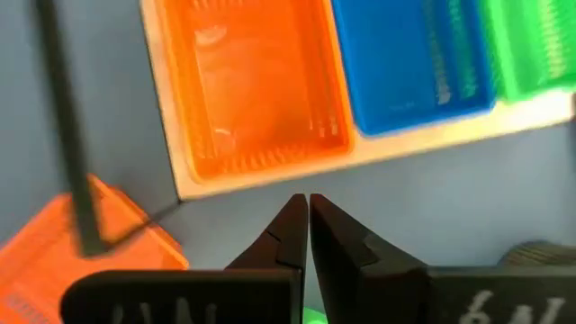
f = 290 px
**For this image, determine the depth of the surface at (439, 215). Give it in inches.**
Maybe 13 in.

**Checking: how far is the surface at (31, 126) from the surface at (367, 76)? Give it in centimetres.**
The distance is about 32 cm.

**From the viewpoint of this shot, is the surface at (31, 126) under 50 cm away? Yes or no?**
Yes

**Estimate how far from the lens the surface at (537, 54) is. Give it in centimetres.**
Around 28 cm.

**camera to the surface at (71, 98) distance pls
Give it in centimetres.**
It's roughly 28 cm from the lens.

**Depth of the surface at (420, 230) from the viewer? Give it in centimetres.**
The camera is 32 cm from the surface at (420, 230).

